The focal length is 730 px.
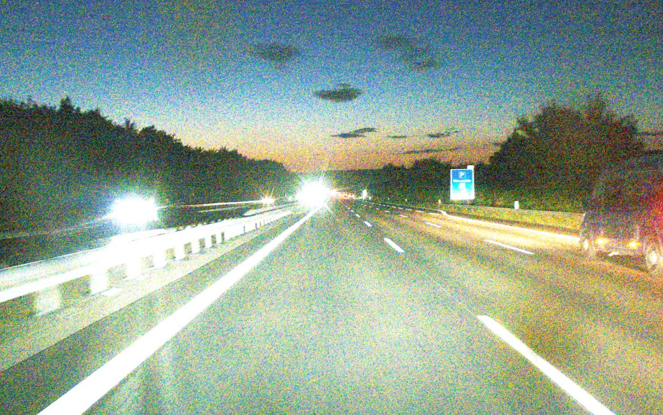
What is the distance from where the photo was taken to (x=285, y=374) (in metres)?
6.39

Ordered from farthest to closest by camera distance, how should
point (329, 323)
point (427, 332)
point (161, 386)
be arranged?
1. point (329, 323)
2. point (427, 332)
3. point (161, 386)

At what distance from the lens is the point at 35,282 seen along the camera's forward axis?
26.4 ft

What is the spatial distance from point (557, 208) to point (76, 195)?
50.0m

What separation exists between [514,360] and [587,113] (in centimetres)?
4591

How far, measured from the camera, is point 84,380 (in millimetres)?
6171

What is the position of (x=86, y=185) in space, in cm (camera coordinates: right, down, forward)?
(-2667, -229, 7993)

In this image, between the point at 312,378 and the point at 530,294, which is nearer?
the point at 312,378

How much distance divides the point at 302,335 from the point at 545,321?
317 centimetres

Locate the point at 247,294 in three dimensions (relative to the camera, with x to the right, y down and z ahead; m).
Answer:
(-1.31, 1.30, 11.43)

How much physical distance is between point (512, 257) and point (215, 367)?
44.6 feet

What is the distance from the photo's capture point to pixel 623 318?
31.1ft

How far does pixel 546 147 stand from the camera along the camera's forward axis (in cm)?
5358

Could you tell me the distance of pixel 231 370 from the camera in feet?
21.8

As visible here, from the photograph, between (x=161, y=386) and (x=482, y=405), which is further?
(x=161, y=386)

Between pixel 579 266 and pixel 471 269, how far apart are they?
295 centimetres

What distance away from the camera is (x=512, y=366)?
6.68m

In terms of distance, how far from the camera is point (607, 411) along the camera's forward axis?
5.28 meters

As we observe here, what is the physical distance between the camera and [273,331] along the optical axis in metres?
8.34

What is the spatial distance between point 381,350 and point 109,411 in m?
2.95

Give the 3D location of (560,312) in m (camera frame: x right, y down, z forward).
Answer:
(3.13, 1.36, 9.90)

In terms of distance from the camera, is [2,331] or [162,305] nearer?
[2,331]

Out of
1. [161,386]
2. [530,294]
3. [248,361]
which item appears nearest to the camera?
[161,386]
